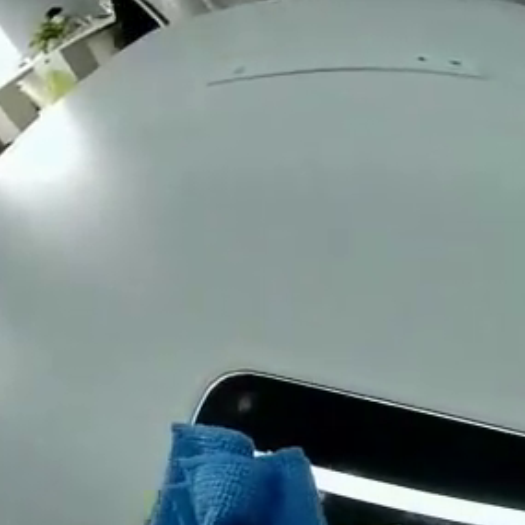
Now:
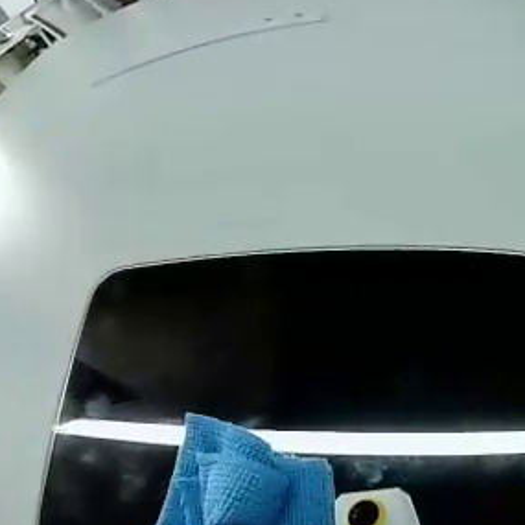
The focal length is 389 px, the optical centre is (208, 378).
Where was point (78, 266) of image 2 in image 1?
[173, 326]
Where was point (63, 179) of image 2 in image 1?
[162, 194]
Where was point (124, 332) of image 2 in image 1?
hidden
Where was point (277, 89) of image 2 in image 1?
[440, 152]
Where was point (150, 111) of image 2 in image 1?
[280, 134]
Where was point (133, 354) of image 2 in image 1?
hidden
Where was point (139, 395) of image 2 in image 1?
out of view
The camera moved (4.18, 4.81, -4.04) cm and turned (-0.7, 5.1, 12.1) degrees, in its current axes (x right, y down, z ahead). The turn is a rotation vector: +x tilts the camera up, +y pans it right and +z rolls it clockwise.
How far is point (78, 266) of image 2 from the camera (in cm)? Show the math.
Same point in image 1: (173, 326)
Lens distortion: too large to triangulate
Estimated depth ≈ 22.4 cm
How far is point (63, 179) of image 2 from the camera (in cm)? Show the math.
Same point in image 1: (162, 194)
Lens distortion: too large to triangulate
Estimated depth ≈ 27.5 cm
